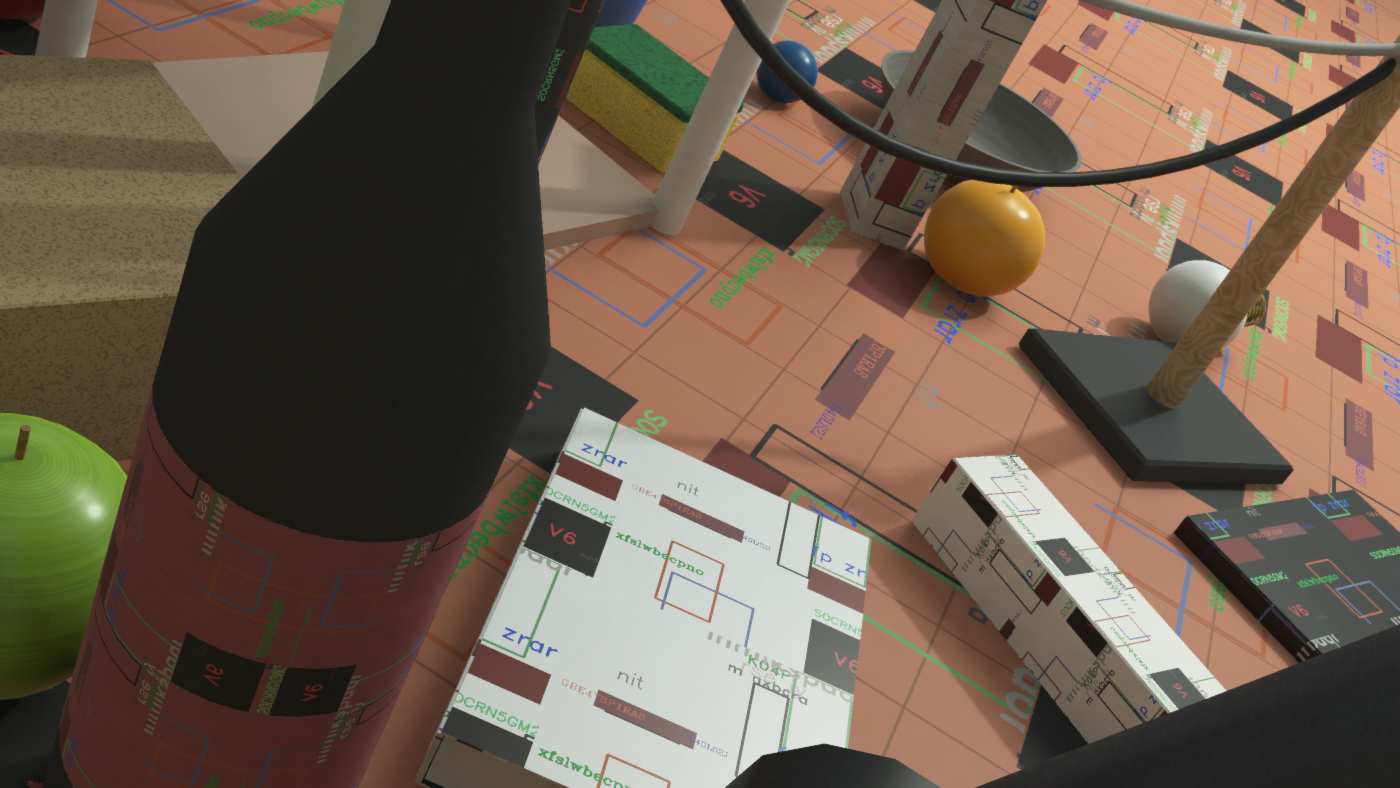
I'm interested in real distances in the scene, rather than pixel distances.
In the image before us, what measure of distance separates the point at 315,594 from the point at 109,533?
0.380 feet

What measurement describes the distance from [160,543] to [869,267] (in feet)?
1.966

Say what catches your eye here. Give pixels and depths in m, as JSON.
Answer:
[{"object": "book", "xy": [655, 630], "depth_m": 0.521}]

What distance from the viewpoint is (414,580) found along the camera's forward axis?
33.0 cm

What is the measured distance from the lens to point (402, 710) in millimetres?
481

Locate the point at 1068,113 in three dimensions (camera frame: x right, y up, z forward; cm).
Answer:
(30.1, 22.9, 125.7)

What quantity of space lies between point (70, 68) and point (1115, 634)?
45.0 cm

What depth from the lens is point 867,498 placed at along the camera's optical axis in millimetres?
685

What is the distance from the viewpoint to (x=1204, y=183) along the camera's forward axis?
1.259 m

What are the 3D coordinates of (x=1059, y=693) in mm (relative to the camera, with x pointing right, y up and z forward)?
(145, -121, 620)

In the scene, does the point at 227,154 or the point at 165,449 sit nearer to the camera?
the point at 165,449

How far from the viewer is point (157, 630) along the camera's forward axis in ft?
1.083

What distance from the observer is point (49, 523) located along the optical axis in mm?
392

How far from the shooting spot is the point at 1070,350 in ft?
2.818

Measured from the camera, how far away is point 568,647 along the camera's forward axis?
0.498 m

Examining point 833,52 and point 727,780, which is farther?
point 833,52

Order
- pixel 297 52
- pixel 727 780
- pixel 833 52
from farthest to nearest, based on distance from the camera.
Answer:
pixel 833 52 → pixel 297 52 → pixel 727 780

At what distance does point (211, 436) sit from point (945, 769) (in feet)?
1.136
